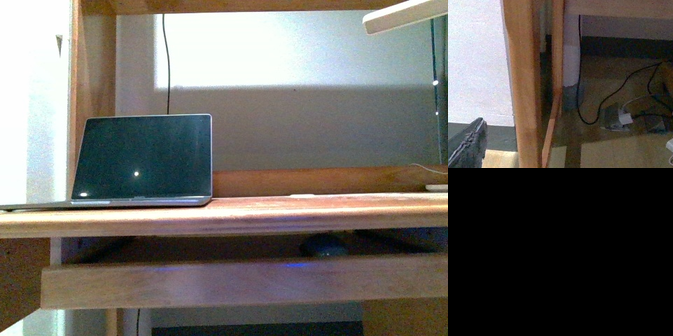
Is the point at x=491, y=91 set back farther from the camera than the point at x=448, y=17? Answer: Yep.
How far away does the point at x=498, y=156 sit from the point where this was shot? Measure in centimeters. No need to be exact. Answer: It's 95 centimetres away.
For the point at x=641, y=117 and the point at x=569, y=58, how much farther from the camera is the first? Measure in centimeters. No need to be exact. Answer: 15 centimetres farther.
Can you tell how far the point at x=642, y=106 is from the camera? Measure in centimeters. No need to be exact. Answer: Looks like 112 centimetres.
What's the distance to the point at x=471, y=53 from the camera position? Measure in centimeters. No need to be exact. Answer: Estimated at 70 centimetres.
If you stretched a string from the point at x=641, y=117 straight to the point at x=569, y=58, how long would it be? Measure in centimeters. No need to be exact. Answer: approx 40 centimetres
